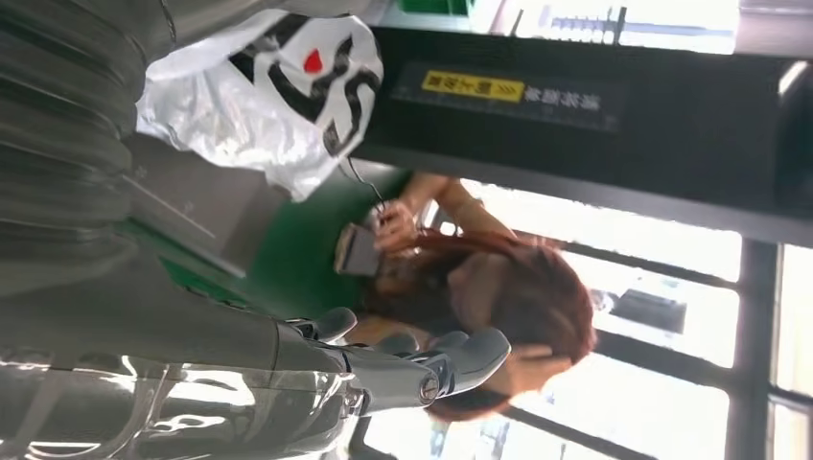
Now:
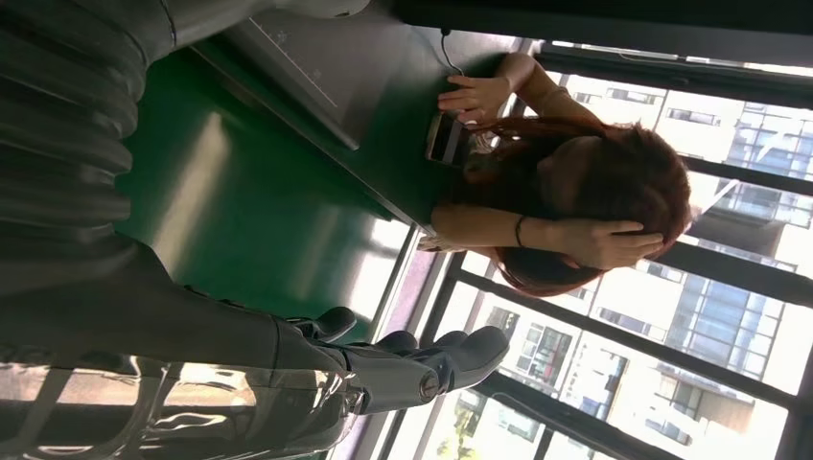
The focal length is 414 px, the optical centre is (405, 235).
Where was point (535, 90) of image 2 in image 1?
[451, 201]
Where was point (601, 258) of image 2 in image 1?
[511, 383]
